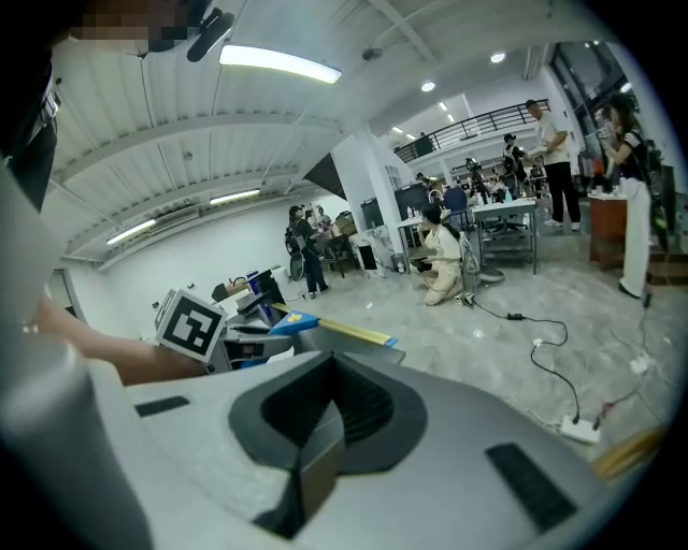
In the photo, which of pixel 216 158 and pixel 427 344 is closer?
pixel 427 344

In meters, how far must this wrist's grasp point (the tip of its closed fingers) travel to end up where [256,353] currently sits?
0.15

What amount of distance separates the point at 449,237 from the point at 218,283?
16.438ft

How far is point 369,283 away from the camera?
2.63 m

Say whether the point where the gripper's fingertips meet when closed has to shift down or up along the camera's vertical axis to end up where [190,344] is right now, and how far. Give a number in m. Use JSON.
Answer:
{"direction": "down", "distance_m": 0.023}

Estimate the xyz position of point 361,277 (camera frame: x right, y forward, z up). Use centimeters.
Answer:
(48.5, 297.8, -5.0)

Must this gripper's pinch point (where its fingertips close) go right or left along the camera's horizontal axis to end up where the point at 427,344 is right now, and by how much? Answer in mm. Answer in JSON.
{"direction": "right", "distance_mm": 719}

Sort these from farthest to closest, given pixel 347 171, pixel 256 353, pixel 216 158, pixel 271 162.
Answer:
pixel 347 171
pixel 271 162
pixel 216 158
pixel 256 353

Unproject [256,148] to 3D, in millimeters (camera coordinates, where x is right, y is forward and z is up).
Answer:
(-1386, 2262, 2221)

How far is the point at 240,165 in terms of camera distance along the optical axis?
255.2 centimetres

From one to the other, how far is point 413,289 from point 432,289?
40.9 centimetres

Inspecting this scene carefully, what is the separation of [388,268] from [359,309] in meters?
1.04

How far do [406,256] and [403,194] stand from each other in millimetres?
1024

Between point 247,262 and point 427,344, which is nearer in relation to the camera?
point 427,344

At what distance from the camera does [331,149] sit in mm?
2826

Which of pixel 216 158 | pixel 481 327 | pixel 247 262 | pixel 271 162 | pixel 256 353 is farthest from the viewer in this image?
pixel 247 262

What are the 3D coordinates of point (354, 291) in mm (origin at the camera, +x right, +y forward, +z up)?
(292, 2520, -261)

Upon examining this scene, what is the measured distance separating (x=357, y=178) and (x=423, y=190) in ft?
5.04

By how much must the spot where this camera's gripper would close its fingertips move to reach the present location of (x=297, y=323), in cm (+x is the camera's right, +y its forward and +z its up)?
(-5.8, 16.1, -3.1)

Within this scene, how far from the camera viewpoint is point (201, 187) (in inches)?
94.28

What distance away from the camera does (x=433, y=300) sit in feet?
4.89

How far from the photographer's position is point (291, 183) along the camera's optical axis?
3930mm

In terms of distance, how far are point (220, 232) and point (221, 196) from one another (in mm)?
1372

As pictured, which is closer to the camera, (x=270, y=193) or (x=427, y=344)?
(x=427, y=344)

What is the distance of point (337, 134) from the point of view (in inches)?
95.18

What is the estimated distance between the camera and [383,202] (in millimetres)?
2455

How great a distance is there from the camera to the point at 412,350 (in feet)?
3.67
